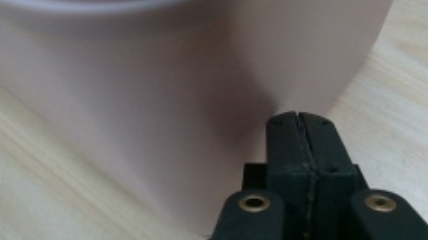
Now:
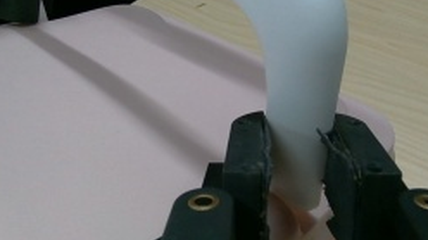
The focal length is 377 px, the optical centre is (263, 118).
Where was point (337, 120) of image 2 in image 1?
on the gripper
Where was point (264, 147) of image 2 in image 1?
on the gripper
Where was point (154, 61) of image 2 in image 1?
out of view
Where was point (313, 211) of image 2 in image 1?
out of view
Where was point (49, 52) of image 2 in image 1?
out of view
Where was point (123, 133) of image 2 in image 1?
out of view
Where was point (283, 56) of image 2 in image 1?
out of view
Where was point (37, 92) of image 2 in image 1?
out of view
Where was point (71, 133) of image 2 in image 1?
out of view
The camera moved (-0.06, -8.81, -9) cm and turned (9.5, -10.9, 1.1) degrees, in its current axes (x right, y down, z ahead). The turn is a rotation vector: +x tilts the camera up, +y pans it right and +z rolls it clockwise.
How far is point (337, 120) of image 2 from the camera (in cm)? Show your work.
In image 1: it moves with the camera, so can't triangulate
Estimated depth ≈ 9.7 cm
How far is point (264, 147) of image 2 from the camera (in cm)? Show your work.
In image 1: it moves with the camera, so can't triangulate
Estimated depth ≈ 8.2 cm
